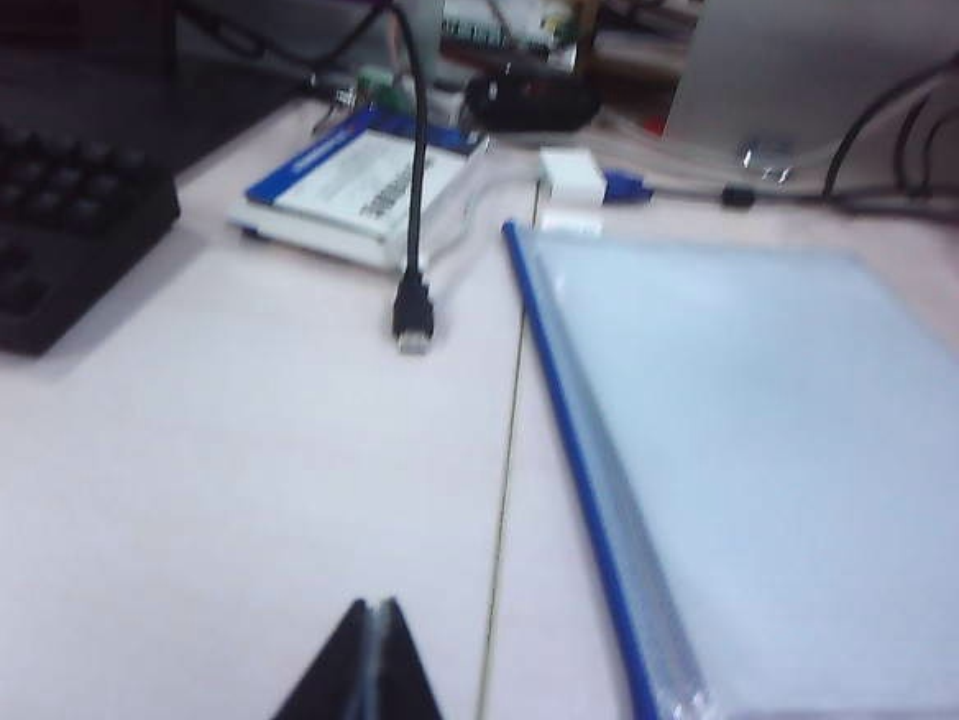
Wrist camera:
right or left: the file bag located at x=764, y=441 position relative to gripper in the photo? right
Quick check: is the end effector to the right of the booklet located at x=360, y=186? Reply YES or NO. YES
Moving the booklet located at x=360, y=186 horizontally to reach the black keyboard located at x=22, y=227: right or left? left
In the photo, does the dangling plug located at x=412, y=327 lie right or left of the black keyboard located at x=22, y=227? right
